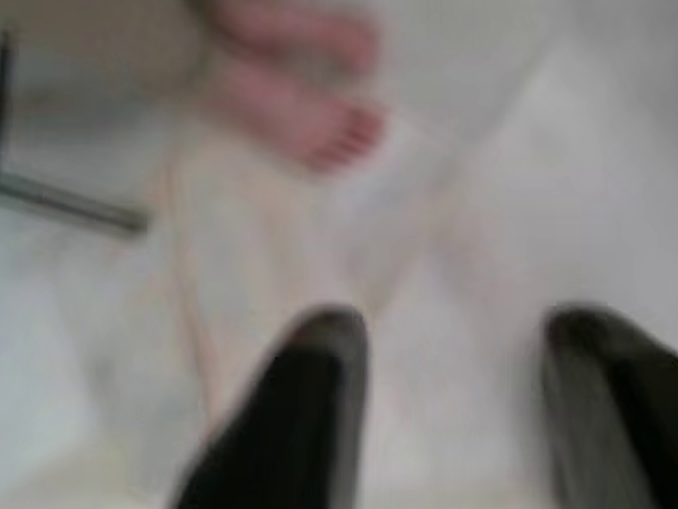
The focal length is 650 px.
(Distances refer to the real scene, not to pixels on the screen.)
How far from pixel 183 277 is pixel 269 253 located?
0.11m

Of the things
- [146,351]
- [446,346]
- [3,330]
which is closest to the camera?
[446,346]

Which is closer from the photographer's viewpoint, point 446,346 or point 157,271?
point 446,346

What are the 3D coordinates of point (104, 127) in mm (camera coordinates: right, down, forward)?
(-288, -156, 850)

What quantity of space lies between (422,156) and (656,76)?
267 mm

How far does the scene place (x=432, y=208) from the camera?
685 mm

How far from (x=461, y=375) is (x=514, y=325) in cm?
7.4

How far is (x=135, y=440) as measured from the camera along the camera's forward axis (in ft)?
2.45

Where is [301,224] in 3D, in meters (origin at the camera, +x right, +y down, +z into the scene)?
(-0.039, -0.030, 0.722)

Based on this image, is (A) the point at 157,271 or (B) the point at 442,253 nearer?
(B) the point at 442,253

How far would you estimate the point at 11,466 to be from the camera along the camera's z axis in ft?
2.69

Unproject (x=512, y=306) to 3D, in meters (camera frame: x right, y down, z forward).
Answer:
(0.177, 0.054, 0.649)

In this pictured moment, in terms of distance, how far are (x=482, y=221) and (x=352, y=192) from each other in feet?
0.47

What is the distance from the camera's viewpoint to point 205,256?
2.465ft

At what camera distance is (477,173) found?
26.81 inches

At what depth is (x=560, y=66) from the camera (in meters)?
0.69

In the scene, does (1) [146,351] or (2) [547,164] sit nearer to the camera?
(2) [547,164]

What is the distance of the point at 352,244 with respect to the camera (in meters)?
0.70

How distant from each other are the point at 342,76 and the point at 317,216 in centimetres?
16.5

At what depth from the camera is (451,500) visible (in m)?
0.63

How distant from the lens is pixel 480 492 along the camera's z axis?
0.63 metres

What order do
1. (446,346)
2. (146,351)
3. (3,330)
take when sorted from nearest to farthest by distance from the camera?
(446,346) → (146,351) → (3,330)

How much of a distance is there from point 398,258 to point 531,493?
271mm
